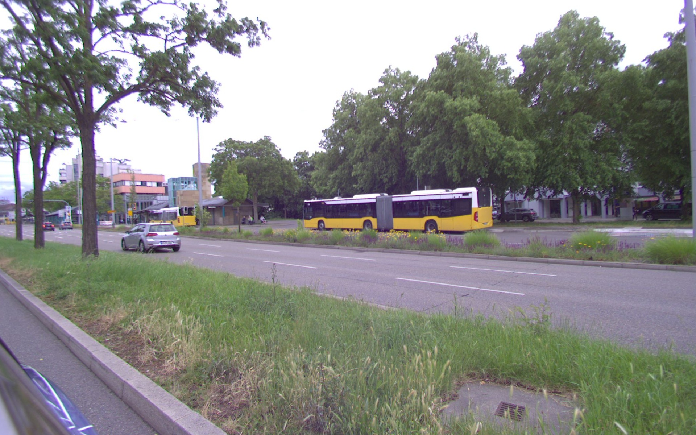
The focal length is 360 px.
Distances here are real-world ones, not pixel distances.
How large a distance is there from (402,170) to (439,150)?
23.0ft

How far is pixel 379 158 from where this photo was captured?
3260 cm

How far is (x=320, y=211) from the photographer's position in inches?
1380

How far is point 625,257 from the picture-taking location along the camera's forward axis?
1137 cm

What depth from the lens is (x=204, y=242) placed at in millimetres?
27935

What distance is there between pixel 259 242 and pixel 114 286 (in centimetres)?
1789

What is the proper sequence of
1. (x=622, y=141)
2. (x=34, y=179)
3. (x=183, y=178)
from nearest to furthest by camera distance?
(x=34, y=179) < (x=622, y=141) < (x=183, y=178)

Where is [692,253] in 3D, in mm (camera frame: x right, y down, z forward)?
(9816, 1028, 10160)

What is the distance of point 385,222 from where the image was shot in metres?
28.4

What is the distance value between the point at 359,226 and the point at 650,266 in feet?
70.4

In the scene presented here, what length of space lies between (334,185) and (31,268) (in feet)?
96.2

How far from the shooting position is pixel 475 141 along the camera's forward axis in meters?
24.1

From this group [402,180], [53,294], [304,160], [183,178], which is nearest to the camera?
[53,294]

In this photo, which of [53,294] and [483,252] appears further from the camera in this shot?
[483,252]

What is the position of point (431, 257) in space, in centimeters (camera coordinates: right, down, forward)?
(364, 162, 1478)

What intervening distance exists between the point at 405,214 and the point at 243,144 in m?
32.5

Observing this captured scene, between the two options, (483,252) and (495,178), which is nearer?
(483,252)

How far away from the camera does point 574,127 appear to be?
25100 millimetres

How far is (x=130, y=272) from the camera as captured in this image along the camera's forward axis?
7.56 m

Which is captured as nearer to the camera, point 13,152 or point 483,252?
point 483,252

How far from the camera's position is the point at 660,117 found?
81.2ft

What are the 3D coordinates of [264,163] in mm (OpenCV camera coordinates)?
(-10467, -6872, 48304)

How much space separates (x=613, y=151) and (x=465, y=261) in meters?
25.9
